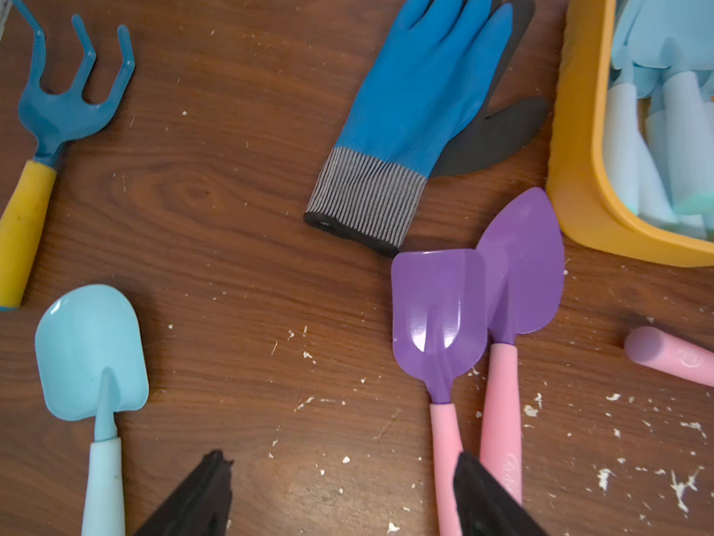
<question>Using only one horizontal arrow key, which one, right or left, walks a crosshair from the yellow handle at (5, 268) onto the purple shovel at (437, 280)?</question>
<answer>Right</answer>
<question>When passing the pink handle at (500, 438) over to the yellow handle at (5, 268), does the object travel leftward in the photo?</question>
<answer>Yes</answer>
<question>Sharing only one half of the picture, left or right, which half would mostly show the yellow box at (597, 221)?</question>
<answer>Right</answer>
